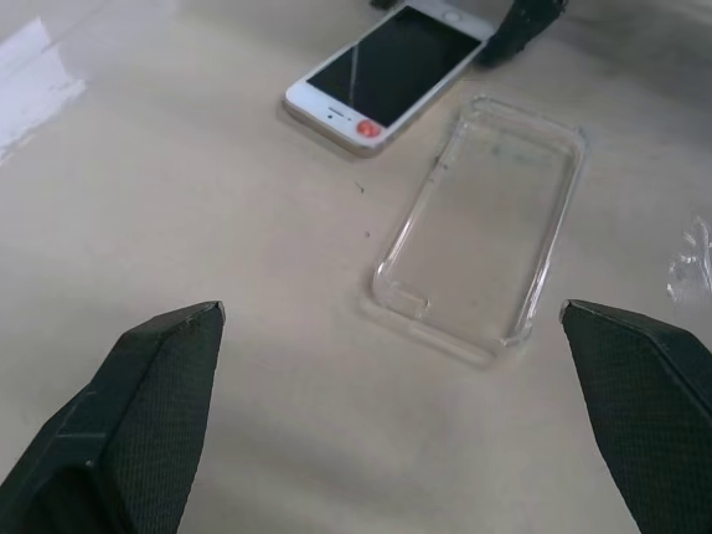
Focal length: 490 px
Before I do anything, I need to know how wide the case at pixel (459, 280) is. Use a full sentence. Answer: To fit around the case at pixel (459, 280), the fingers should spread 57 millimeters.
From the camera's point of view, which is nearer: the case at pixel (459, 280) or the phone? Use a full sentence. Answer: Of the case at pixel (459, 280) and the phone, the camera is closer to the case.
